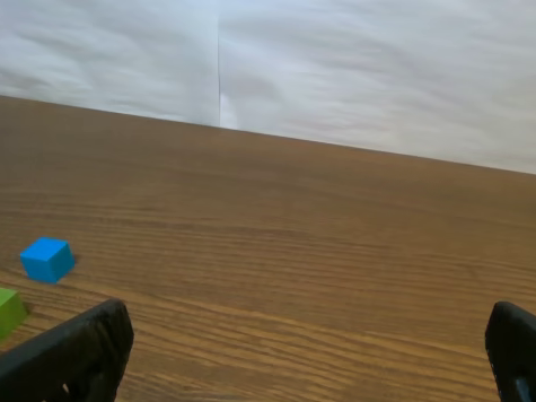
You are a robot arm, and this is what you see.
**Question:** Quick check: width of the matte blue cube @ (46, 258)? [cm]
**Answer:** 4.2

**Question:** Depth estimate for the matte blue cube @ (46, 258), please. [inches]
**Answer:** 12.2

